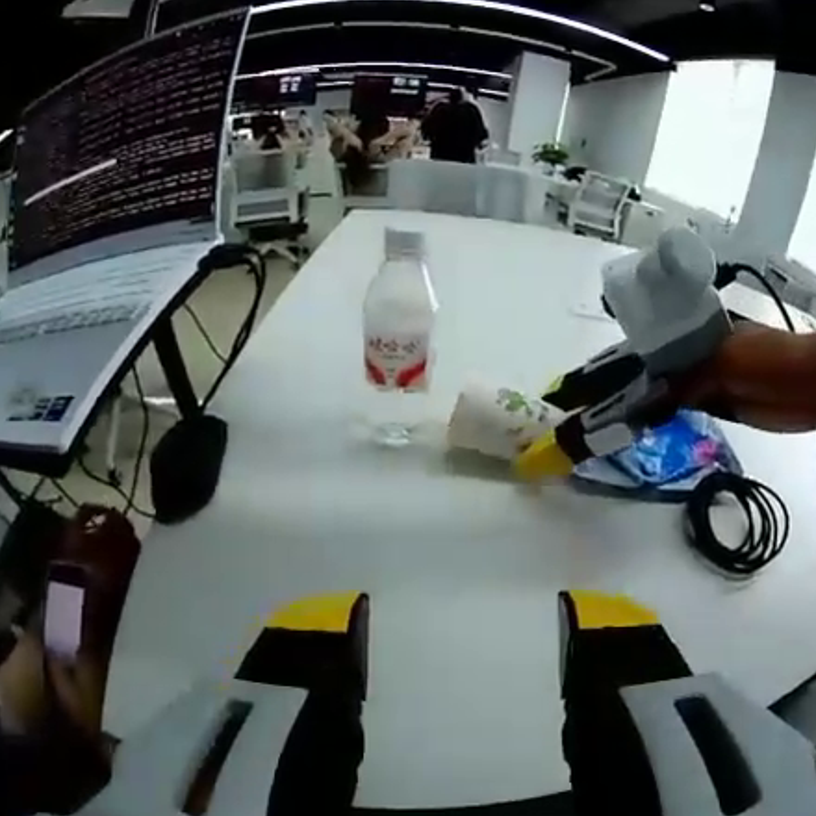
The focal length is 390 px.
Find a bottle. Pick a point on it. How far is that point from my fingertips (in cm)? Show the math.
Where the fingertips would meet: pixel (456, 574), depth ≈ 12.4 cm
Bottle: pixel (399, 336), depth ≈ 25.1 cm
Forward = object depth - fingertip depth = 25.1 - 12.4 = 12.7 cm
Right of the fingertips ≈ -4.0 cm
Down from the fingertips ≈ -10.7 cm
Total distance = √(forward² + right² + down²) = √(12.7² + (-4.0)² + (-10.7)²) = 17.1 cm
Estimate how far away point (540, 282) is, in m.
0.664
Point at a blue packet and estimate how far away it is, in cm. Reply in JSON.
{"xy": [664, 449], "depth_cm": 34.0}
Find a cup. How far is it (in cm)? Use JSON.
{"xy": [497, 421], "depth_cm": 28.7}
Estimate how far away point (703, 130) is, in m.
2.573
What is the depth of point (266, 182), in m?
2.020
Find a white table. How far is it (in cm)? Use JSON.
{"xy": [470, 280], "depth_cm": 61.9}
